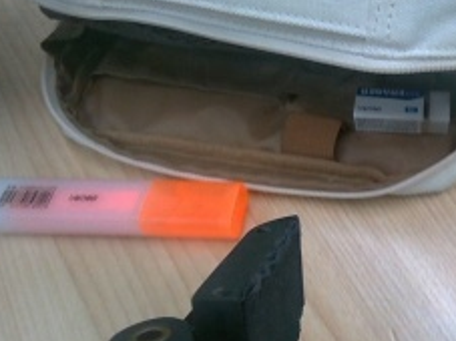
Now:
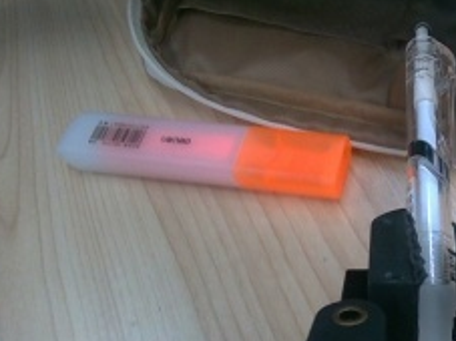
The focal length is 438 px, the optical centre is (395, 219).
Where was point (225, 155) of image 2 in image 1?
[130, 208]
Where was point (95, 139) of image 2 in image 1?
[3, 203]
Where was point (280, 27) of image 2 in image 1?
[183, 88]
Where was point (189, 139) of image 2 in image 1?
[96, 195]
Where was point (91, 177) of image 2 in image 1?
[1, 238]
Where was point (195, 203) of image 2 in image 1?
[106, 254]
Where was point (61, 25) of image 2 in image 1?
out of view
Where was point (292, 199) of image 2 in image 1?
[197, 243]
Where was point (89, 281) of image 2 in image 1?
out of view
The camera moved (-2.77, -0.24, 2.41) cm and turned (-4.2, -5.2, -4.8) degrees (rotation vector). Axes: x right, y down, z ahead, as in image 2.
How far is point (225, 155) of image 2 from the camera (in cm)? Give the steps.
Same point in image 1: (130, 208)
Lens distortion: small
With the camera's turn undone = (130, 208) rotated by (4.2, 5.2, 4.8) degrees = (183, 157)
Shift in x = 183 − 225 = -42 px
Pixels from centre = 183 − 395 = -212 px
Depth = (focal length × move right − pixels from centre × move ahead) / shift = (438 × (-2.77) − (-212) × 2.41) / (-42) = (-1213.26 − (-510.92)) / (-42) = -702.34 / (-42) = 16.7 cm
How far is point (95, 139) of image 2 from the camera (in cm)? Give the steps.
Same point in image 1: (3, 203)
Lens distortion: small
With the camera's turn undone = (3, 203) rotated by (4.2, 5.2, 4.8) degrees = (70, 144)
Shift in x = 70 − 95 = -25 px
Pixels from centre = 70 − 395 = -325 px
Depth = (focal length × move right − pixels from centre × move ahead) / shift = (438 × (-2.77) − (-325) × 2.41) / (-25) = (-1213.26 − (-783.25)) / (-25) = -430.01 / (-25) = 17.2 cm
